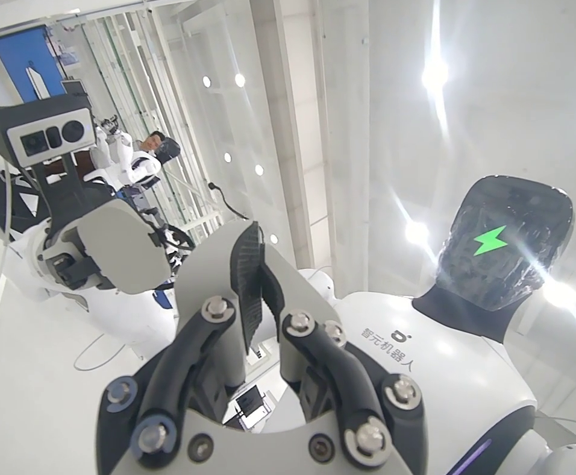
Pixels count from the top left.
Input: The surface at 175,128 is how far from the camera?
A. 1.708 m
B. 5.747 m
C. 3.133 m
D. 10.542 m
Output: B. 5.747 m
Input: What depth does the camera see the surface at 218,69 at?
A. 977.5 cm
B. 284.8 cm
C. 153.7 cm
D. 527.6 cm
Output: D. 527.6 cm
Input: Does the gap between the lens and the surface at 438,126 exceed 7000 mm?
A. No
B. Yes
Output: A. No
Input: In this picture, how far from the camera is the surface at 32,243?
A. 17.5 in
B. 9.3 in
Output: B. 9.3 in
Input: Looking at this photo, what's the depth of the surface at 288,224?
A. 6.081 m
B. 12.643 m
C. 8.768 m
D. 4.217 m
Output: A. 6.081 m
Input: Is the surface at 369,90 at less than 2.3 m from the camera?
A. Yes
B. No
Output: B. No
